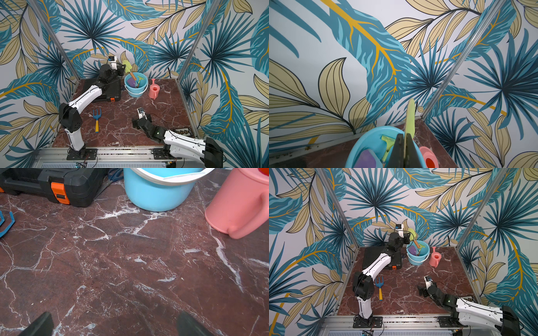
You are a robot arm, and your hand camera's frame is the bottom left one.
Guess how far the surface at (112, 305) is from the lens. Use millimeters. Roughly is fine.
229 mm or so.
For this image, determine the depth of the surface at (233, 263). Use millimeters. Roughly is fine.
Somewhere near 292 mm.
What's the camera depth reading for the surface at (5, 270)? Use millimeters. Roughly is fine.
About 235 mm.
Find the distance between the surface at (139, 169) and the camera. Use millimeters. Roughly is fine.
227 mm.
How far into the scene is the surface at (39, 255), counting from the camera? Use millimeters. Roughly is fine.
Looks like 258 mm.
i need the depth for the surface at (263, 246)
Use millimeters. Roughly is fine.
320 mm, roughly.
Estimate the distance between the camera and the surface at (243, 267). Use millimeters. Roughly is fine.
Approximately 290 mm.
